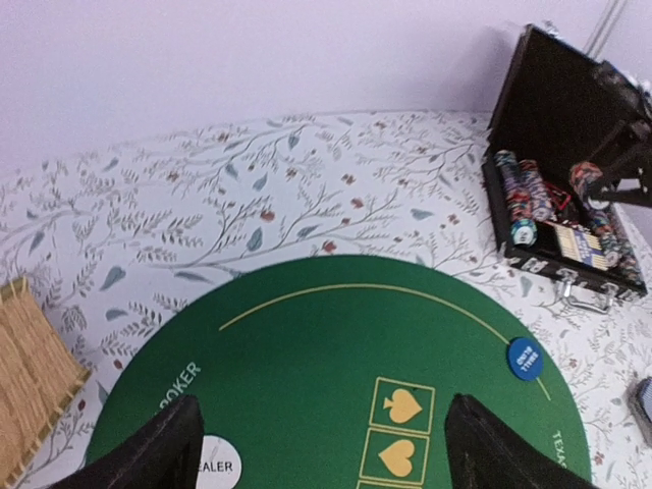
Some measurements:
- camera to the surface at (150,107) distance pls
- about 37.9 cm
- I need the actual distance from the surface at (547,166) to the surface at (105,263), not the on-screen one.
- about 63.6 cm
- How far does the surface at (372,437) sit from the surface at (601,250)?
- about 43.4 cm
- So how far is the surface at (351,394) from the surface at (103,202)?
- about 33.0 cm
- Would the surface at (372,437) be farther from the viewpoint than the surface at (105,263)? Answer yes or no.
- no
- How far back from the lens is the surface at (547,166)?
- about 48.8 cm
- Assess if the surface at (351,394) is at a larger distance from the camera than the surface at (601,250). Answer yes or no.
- no
